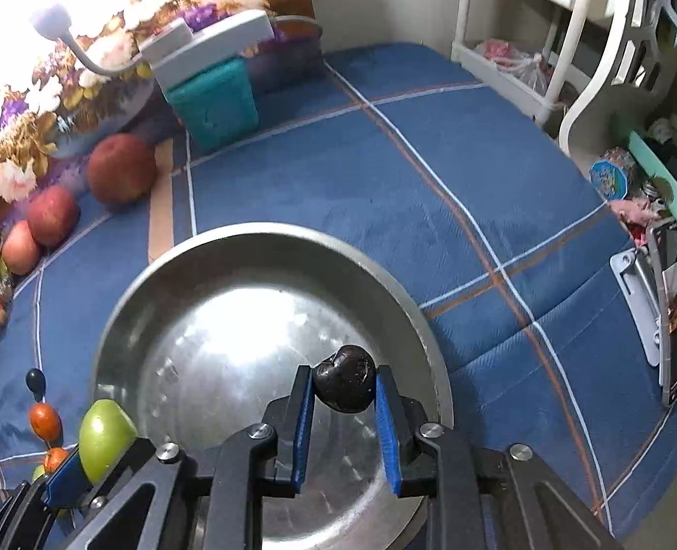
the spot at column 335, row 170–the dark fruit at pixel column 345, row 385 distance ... 18.9 centimeters.
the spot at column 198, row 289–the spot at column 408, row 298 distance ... 14.3 centimeters.
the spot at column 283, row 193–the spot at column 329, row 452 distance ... 19.4 centimeters.
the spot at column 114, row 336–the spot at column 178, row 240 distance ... 9.3 centimeters.
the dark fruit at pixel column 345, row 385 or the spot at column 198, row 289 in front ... The dark fruit at pixel column 345, row 385.
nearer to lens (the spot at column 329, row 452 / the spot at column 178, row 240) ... The spot at column 329, row 452.
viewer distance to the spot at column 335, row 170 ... 24.5 centimeters.
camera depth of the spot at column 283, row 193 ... 23.8 centimeters.
